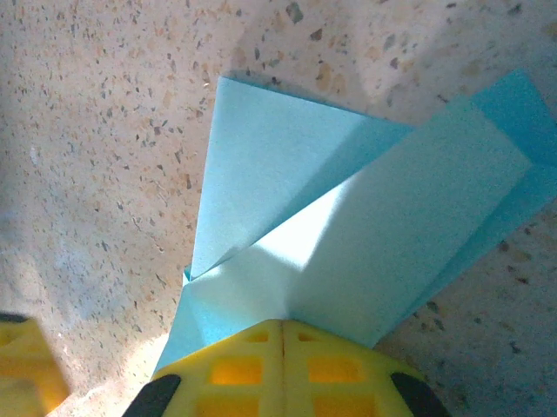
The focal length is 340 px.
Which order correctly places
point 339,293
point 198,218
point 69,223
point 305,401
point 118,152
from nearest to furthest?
point 305,401, point 339,293, point 198,218, point 118,152, point 69,223

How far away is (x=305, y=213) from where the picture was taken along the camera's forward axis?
80mm

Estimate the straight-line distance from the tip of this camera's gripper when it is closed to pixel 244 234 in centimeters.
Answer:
3.0

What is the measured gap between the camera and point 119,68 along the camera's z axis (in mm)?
115

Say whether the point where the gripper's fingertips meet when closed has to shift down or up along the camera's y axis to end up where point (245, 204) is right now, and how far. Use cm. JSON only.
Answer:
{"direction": "up", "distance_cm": 3.7}

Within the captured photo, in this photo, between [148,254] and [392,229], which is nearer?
[392,229]

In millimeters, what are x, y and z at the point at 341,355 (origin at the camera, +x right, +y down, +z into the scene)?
(13, 30, 71)

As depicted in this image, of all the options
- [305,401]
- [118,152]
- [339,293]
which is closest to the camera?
[305,401]

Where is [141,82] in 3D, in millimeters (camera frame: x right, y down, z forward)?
(-45, -42, 110)

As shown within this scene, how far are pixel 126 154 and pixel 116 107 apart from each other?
0.056 ft

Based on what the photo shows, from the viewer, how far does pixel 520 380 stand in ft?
0.20

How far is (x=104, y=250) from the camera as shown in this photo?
14.9cm

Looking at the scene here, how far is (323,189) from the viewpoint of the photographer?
7.6 centimetres

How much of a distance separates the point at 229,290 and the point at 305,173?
0.04m

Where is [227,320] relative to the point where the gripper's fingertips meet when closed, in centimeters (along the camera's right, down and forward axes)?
(-1.7, -0.1, 1.1)

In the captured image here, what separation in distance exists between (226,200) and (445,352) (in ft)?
0.21

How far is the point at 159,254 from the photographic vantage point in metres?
0.12

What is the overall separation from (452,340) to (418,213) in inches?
1.06

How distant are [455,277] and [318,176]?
3.4 cm

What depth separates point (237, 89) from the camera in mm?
86

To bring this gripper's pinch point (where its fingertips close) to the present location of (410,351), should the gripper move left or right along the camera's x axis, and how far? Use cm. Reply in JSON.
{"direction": "right", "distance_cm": 2.7}

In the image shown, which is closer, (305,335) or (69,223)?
(305,335)

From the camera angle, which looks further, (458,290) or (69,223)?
(69,223)

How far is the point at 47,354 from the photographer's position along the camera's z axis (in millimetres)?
117

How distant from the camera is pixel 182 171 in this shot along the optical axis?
0.349ft

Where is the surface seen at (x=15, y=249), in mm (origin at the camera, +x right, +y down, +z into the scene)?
(-178, 25, 227)

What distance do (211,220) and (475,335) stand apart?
71mm
